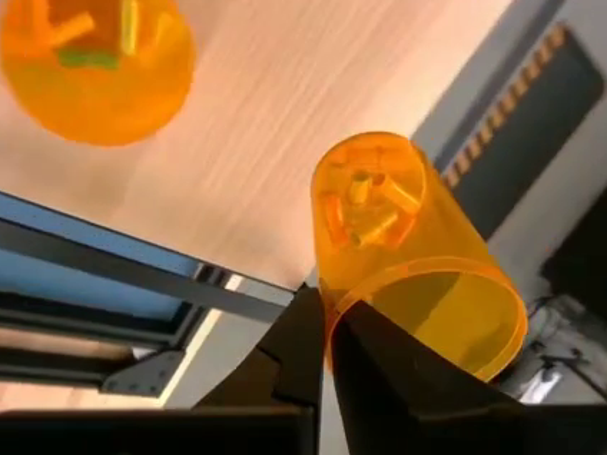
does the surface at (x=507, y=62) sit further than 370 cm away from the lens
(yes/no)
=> no
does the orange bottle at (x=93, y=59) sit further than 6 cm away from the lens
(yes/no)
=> yes
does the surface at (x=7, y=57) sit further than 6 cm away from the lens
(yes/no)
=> yes
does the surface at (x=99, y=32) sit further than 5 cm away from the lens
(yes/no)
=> yes
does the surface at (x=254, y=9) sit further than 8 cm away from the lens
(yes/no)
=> yes
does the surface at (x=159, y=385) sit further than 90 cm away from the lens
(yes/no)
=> no
